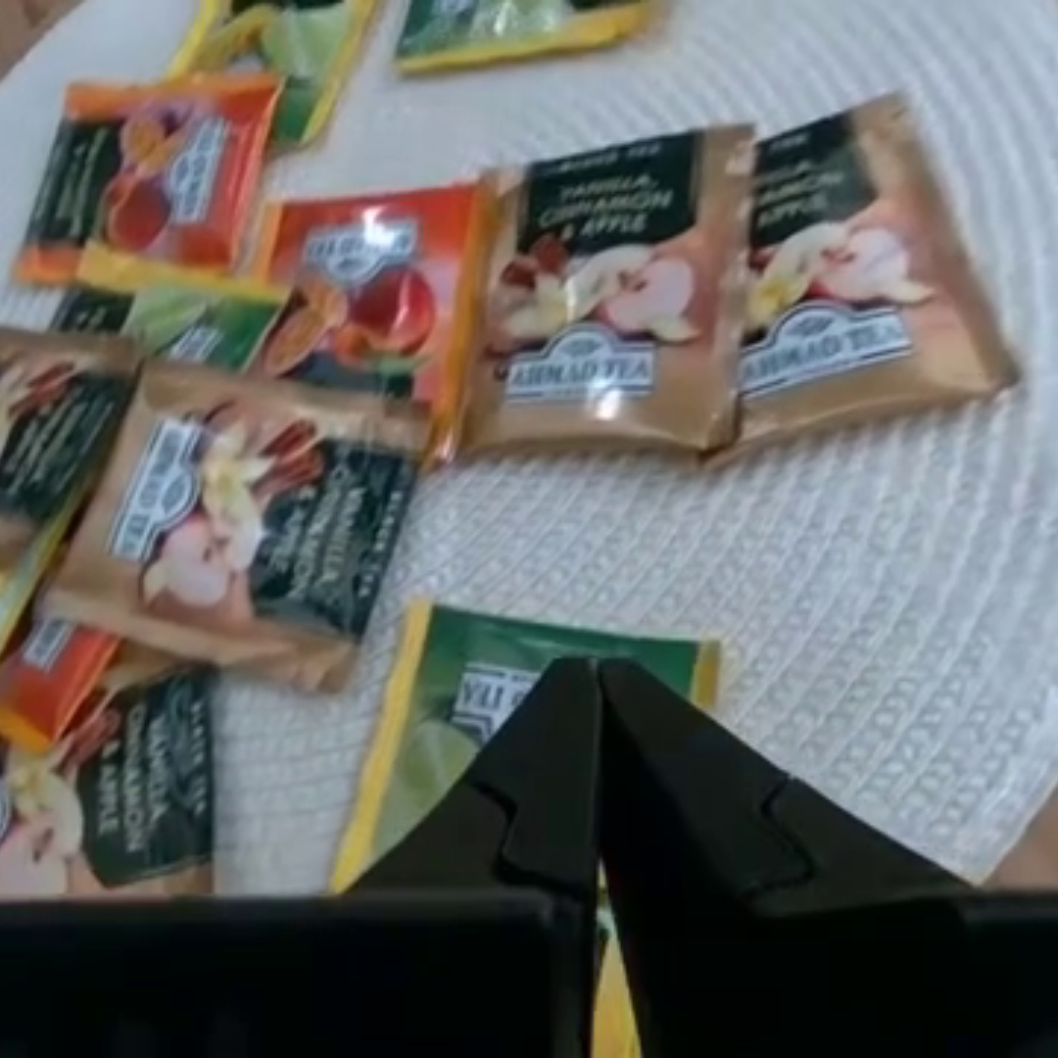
<question>To get to the tan tea packet seen at (621,239), must the red-orange packet seen at (157,157) move right or left in the picture?</question>
<answer>Right</answer>
<question>Which direction, right or left, gets the green packet seen at (477,656) over to the red-orange packet seen at (157,157)?</question>
<answer>Left</answer>
<question>Would the tan tea packet seen at (621,239) turn out narrow enough for fingers spreading to 0.04 meters?</question>
<answer>No</answer>
<question>For reaching the green packet seen at (477,656), does the tan tea packet seen at (621,239) go up or down in the picture?</question>
<answer>Down</answer>
